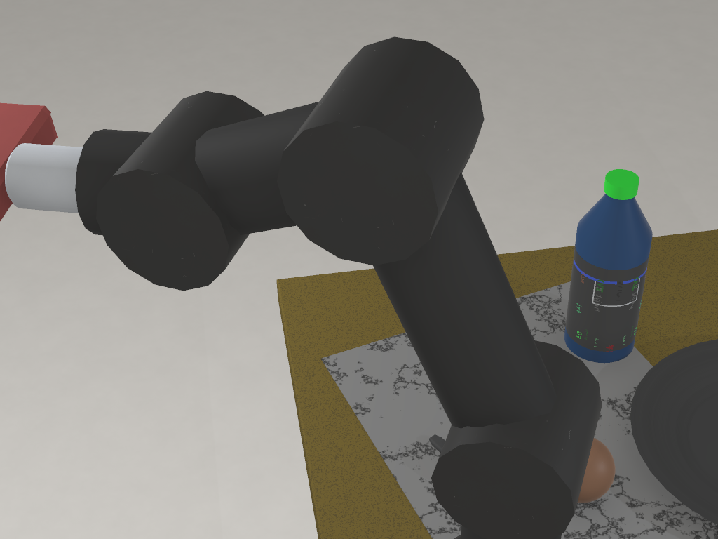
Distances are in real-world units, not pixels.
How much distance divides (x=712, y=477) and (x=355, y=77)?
547mm

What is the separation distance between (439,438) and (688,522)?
22.4 cm

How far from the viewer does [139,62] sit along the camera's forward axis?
358.9 centimetres

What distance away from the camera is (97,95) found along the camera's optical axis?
135.20 inches

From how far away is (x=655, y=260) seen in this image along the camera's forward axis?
1.267 metres

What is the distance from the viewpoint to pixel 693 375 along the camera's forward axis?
3.629 ft

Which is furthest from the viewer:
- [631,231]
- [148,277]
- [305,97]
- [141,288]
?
[305,97]

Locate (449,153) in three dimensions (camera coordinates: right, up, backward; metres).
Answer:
(0.051, 0.065, -0.655)

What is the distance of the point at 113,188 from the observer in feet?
2.449

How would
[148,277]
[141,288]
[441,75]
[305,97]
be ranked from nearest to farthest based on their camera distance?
[441,75] → [148,277] → [141,288] → [305,97]

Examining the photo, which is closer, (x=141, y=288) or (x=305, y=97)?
(x=141, y=288)

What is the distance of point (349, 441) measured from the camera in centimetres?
106.5

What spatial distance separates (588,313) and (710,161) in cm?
213.9

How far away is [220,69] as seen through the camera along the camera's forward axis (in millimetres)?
3549

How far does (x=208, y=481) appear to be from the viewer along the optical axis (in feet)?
7.398

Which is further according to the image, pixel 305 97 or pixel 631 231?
pixel 305 97

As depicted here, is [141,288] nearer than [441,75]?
No

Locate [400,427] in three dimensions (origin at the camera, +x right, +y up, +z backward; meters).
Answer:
(0.038, -0.144, -1.077)

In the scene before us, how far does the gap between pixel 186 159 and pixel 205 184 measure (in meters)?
0.022

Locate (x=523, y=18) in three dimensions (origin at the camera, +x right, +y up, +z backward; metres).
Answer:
(0.529, 0.806, -3.779)

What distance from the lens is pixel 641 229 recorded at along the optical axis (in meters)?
1.062

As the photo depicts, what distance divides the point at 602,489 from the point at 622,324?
19.5cm

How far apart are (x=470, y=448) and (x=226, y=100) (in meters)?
0.283
